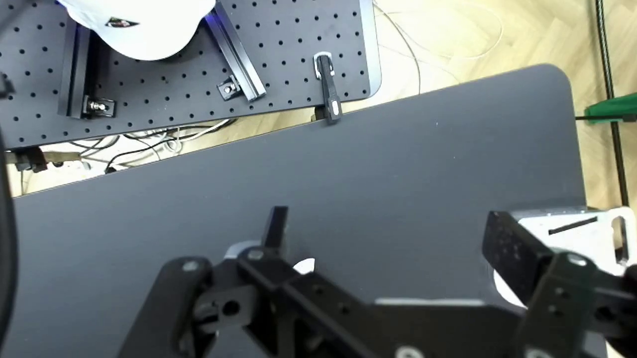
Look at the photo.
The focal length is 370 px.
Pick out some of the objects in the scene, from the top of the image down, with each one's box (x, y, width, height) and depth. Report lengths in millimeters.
1. white cap: [59, 0, 157, 61], 452 mm
2. black clamp handle: [314, 52, 28, 72], 579 mm
3. black clamp handle: [0, 72, 15, 27], 518 mm
4. green plastic object: [584, 93, 53, 30], 1477 mm
5. white cable: [162, 127, 21, 29], 1201 mm

